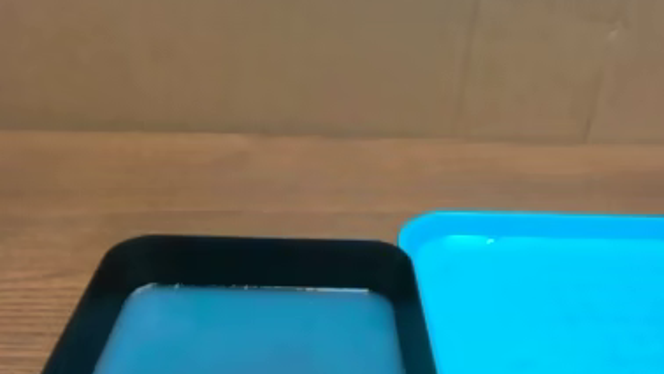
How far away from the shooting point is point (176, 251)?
0.365 metres

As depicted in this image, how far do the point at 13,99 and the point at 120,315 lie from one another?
36.5cm

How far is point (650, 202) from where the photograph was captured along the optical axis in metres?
0.514

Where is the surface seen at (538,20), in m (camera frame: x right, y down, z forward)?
(0.206, -0.166, 0.576)

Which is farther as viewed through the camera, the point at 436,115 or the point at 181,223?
the point at 436,115

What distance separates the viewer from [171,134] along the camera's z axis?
611mm

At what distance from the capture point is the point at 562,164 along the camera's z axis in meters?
0.579

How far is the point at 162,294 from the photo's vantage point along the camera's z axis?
365 millimetres

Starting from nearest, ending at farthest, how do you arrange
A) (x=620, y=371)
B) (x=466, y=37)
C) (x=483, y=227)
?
(x=620, y=371)
(x=483, y=227)
(x=466, y=37)

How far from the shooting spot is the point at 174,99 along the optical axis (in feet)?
1.968

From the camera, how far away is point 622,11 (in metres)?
0.575

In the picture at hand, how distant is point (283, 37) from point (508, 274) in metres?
0.322

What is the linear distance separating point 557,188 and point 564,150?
0.319 feet

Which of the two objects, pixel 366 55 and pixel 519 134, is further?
pixel 519 134

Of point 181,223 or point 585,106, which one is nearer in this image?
point 181,223

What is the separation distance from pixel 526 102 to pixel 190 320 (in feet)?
1.424

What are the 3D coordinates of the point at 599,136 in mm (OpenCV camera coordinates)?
(297, -56, 635)

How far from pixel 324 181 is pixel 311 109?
11.5 cm

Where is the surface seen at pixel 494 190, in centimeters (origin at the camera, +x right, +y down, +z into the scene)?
(14.8, 0.4, 52.3)

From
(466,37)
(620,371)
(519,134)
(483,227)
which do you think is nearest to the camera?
(620,371)

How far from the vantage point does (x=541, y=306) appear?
375 mm

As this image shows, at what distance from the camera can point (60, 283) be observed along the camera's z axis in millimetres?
380

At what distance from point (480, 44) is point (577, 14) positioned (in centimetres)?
9.8
